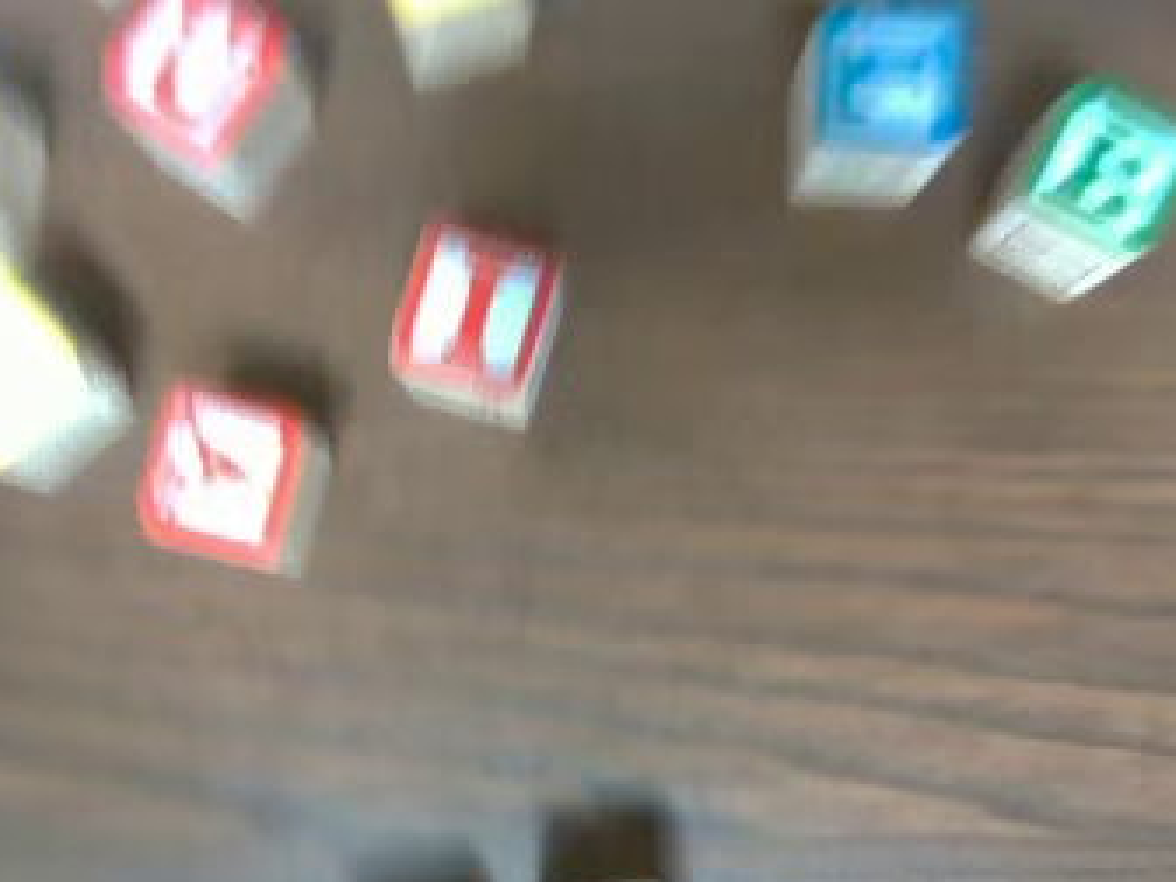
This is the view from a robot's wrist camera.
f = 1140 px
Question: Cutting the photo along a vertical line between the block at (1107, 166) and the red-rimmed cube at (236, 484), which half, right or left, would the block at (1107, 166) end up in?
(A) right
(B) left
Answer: (A) right

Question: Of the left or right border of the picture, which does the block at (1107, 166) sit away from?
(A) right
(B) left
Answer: (B) left

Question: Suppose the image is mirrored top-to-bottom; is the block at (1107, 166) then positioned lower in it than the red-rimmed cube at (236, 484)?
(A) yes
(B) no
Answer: (A) yes

